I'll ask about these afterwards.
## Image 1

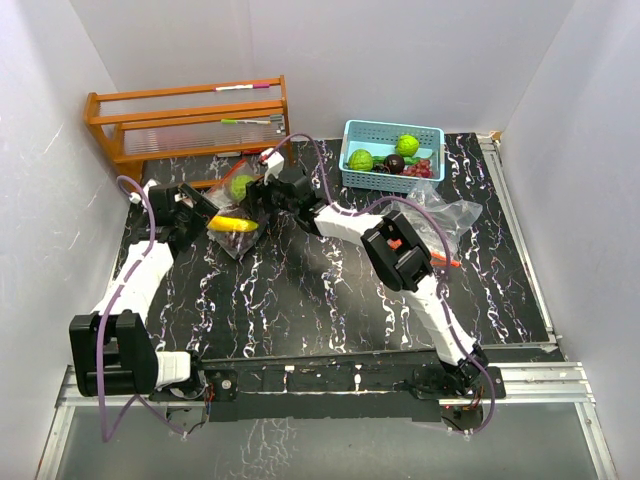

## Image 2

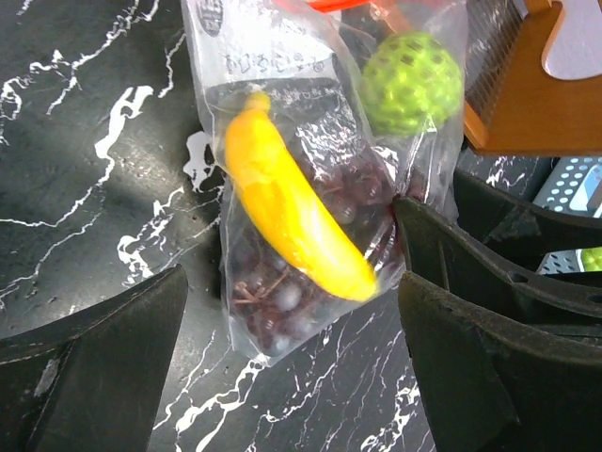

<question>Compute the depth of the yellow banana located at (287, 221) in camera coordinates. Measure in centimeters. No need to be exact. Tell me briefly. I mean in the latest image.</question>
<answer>20 centimetres or so.</answer>
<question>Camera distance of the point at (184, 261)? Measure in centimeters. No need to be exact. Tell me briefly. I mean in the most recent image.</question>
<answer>Maybe 25 centimetres.</answer>
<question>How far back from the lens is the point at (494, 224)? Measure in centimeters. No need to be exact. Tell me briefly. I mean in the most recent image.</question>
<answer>The depth is 26 centimetres.</answer>
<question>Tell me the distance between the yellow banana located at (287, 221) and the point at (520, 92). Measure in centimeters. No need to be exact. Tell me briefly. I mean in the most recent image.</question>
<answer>approx 32 centimetres</answer>
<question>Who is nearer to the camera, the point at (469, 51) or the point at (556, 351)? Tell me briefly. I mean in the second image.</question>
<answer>The point at (556, 351).</answer>
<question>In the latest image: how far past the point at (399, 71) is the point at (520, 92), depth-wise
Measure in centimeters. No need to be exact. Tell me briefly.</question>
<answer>by 13 centimetres</answer>
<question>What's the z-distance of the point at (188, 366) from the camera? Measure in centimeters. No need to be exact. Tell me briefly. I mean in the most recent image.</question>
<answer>Close to 27 centimetres.</answer>
